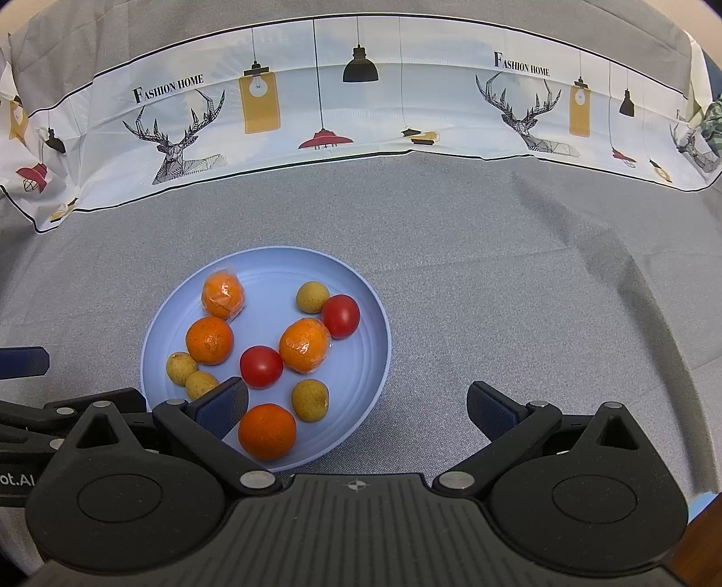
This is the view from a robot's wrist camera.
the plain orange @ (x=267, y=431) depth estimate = 7.7 inches.
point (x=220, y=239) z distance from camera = 13.8 inches.
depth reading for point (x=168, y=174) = 17.6 inches.
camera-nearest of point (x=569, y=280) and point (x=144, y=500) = Point (x=144, y=500).
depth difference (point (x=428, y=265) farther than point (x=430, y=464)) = 4.4 inches.
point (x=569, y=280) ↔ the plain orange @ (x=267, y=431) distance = 12.7 inches.
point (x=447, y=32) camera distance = 16.3 inches.
